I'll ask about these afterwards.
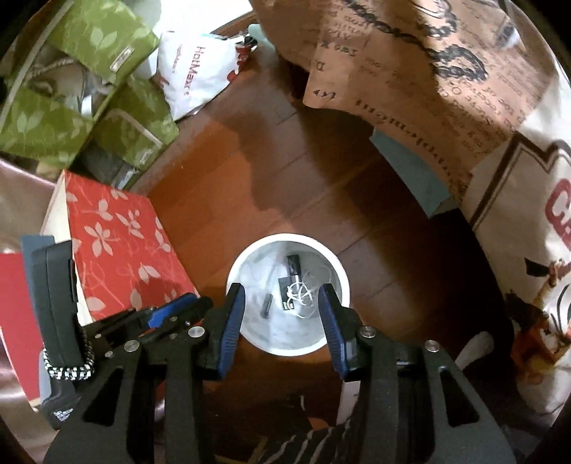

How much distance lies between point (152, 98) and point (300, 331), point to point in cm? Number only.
73.8
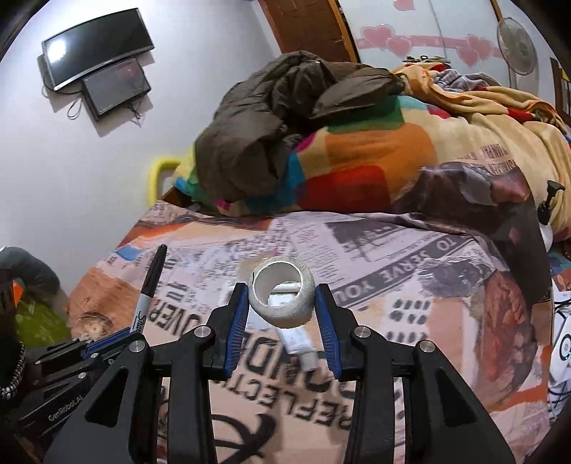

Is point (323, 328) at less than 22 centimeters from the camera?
yes
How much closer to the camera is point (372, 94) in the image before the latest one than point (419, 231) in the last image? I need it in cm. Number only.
7.4
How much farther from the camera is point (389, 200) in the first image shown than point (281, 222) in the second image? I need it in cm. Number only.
11.1
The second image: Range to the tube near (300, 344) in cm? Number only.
18.8
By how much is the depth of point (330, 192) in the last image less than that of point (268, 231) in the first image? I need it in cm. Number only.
15.0
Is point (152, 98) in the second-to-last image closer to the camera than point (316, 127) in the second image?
no
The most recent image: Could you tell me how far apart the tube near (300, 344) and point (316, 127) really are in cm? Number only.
38.1
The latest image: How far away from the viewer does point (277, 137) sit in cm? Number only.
35.8
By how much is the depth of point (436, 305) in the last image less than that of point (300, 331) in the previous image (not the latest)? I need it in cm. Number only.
21.7
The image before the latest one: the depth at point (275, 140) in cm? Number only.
53.9
